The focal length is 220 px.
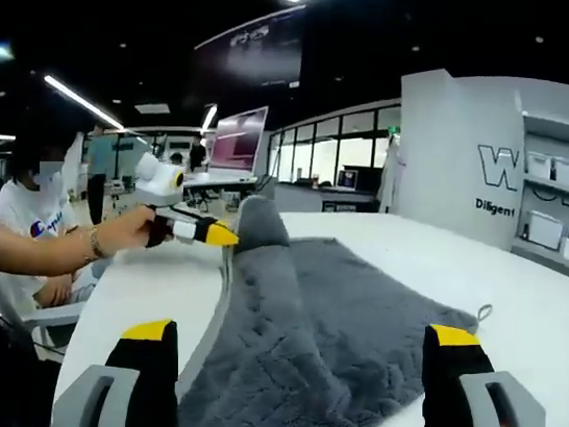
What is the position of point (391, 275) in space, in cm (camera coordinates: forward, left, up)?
(35.5, -19.3, -11.1)

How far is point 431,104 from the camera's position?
2.11 metres

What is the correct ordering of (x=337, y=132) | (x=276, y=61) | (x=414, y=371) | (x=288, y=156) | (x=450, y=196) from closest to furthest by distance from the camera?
(x=414, y=371), (x=276, y=61), (x=450, y=196), (x=337, y=132), (x=288, y=156)

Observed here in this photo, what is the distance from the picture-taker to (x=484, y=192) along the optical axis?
1704 mm

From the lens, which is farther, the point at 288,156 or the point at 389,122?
the point at 288,156

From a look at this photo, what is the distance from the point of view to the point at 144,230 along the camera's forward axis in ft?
1.00

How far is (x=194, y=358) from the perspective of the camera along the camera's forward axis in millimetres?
146

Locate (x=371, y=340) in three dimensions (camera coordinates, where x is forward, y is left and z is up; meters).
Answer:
(0.184, -0.087, -0.127)

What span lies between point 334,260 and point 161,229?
29.9 cm

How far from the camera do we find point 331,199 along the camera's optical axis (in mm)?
2458

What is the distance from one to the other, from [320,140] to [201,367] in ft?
18.10

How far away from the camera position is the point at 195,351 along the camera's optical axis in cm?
15.6

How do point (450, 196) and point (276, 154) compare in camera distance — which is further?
point (276, 154)

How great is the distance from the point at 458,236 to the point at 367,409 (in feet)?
3.10

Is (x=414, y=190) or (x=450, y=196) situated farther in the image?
(x=414, y=190)

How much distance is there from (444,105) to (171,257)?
308.3 centimetres

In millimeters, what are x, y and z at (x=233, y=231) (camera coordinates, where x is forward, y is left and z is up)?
(338, 79, -28)

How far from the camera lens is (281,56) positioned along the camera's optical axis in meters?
0.57

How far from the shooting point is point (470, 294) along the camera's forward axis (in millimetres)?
268

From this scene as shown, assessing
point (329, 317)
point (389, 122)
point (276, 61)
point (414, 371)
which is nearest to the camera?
point (414, 371)

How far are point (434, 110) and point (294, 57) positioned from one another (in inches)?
100.56

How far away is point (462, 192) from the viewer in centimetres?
195.1

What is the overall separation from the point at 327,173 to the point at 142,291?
5.06 m
